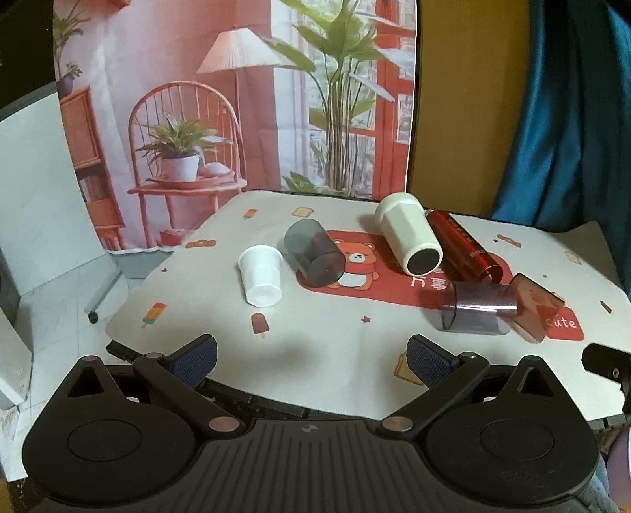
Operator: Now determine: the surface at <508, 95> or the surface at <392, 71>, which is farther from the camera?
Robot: the surface at <392, 71>
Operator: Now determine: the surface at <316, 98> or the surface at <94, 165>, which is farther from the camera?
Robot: the surface at <94, 165>
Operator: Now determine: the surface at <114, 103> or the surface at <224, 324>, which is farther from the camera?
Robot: the surface at <114, 103>
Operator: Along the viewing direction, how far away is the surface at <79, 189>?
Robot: 38 inches
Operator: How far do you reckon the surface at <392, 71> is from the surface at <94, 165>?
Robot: 42 inches
